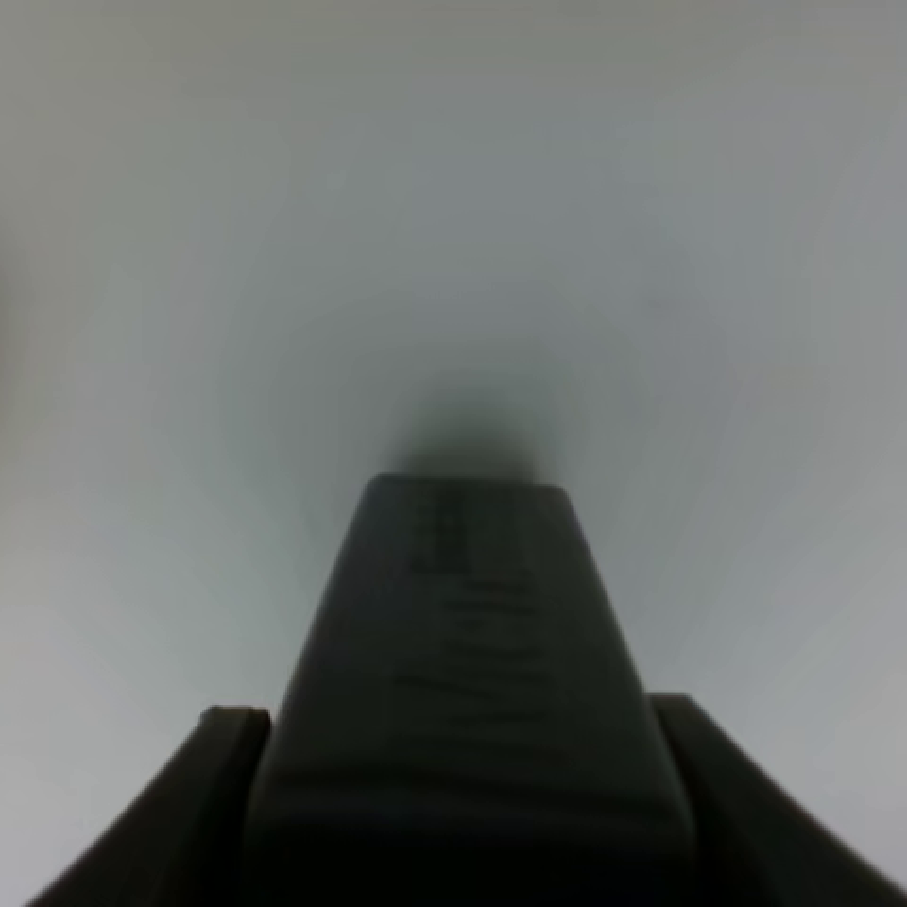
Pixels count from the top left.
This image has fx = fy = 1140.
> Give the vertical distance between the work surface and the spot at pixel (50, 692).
0.0 cm
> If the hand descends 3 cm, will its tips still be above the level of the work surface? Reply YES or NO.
YES
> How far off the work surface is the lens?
17.6 cm
